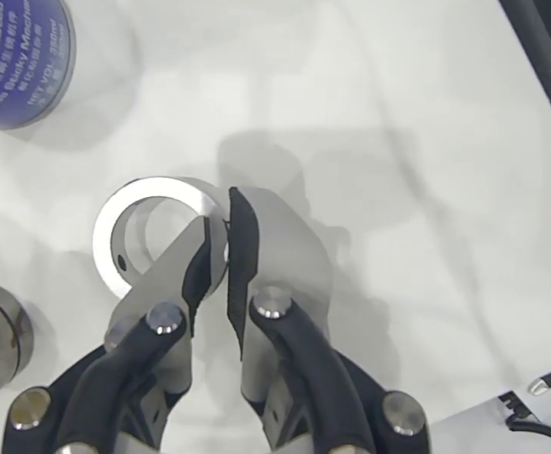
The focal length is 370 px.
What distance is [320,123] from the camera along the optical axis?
0.447ft

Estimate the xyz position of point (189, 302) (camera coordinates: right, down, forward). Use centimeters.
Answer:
(-2.4, 2.0, 9.9)

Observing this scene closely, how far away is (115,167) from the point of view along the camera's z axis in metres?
0.14

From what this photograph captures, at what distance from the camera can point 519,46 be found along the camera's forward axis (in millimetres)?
129

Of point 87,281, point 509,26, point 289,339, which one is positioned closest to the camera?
point 289,339

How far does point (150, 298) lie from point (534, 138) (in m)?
0.14

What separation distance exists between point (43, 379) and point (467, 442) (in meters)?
0.89

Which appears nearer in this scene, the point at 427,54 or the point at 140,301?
the point at 140,301

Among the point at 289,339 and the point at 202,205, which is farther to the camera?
the point at 202,205

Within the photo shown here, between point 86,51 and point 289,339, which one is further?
point 86,51

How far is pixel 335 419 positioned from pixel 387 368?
0.317 feet

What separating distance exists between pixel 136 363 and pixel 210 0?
12.5 cm

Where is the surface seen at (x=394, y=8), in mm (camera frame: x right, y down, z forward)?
(41, -77, 127)

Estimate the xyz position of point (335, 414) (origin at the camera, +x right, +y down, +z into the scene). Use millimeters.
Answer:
(11, 34, 68)

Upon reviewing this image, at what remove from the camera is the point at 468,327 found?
0.15 m

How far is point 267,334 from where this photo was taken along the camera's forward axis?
8.2cm

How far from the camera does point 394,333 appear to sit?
0.496 ft

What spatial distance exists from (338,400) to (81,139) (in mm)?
134

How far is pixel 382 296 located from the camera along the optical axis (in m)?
0.15

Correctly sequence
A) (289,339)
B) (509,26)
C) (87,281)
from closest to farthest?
(289,339), (509,26), (87,281)

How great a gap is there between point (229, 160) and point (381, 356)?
3.93 inches

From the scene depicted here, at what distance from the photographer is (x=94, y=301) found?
0.504 feet

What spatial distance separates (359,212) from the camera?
5.60 inches
